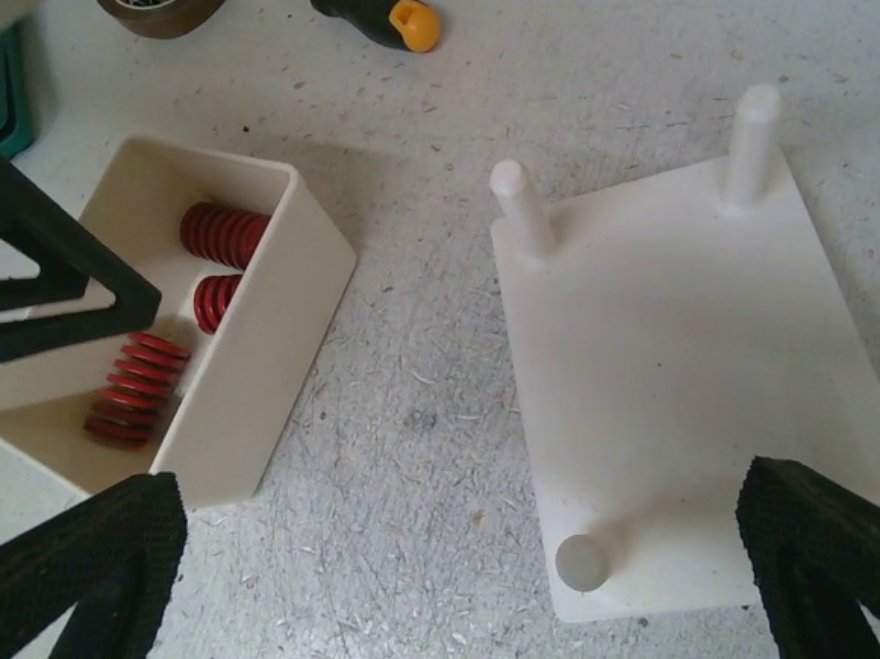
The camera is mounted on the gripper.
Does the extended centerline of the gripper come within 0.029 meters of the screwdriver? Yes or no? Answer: no
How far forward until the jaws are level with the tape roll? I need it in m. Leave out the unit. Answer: 0.360
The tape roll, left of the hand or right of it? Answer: left
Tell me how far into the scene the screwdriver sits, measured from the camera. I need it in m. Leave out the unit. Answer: 0.308
